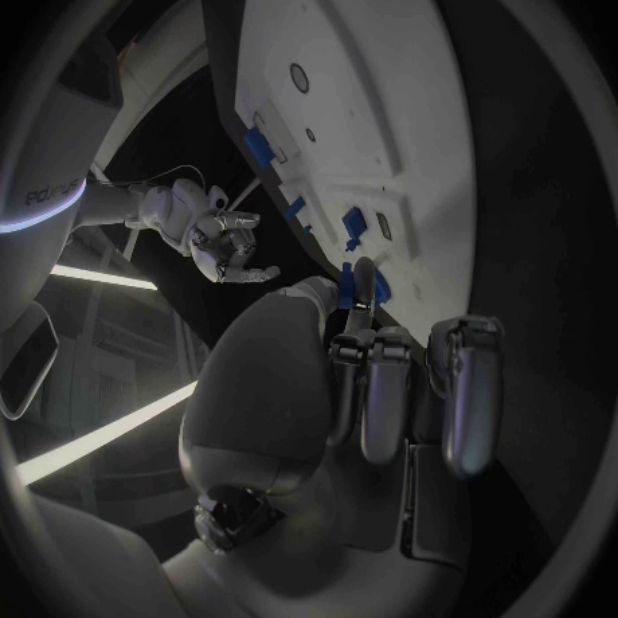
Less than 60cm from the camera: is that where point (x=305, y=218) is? yes
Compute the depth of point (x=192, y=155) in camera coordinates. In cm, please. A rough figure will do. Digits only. 88
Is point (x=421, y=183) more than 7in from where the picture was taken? no
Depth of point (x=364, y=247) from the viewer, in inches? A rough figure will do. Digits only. 9
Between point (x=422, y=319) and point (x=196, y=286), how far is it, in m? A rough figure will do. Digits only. 1.33
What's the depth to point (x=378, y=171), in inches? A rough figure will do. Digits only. 4
